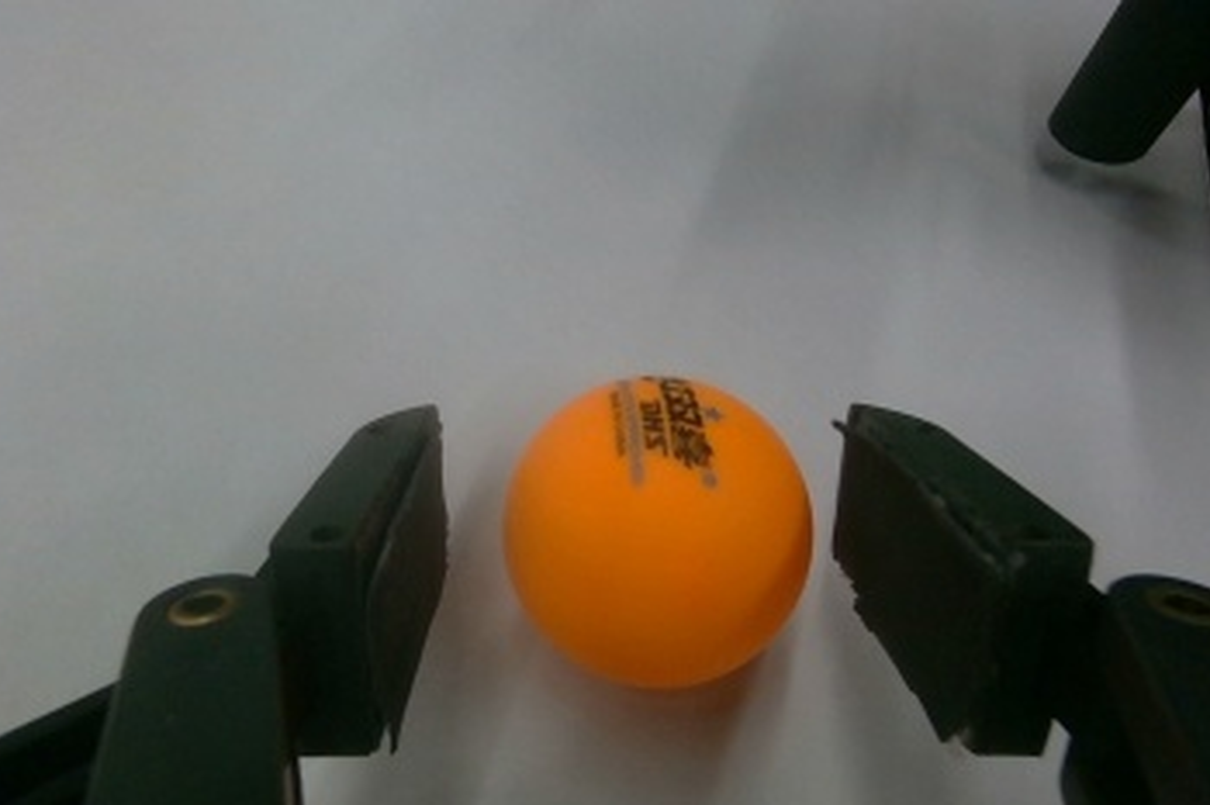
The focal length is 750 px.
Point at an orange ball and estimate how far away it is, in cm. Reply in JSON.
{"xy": [658, 526], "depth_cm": 8.2}
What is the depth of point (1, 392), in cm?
12.6
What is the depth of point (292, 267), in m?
0.150
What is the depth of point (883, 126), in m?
0.204
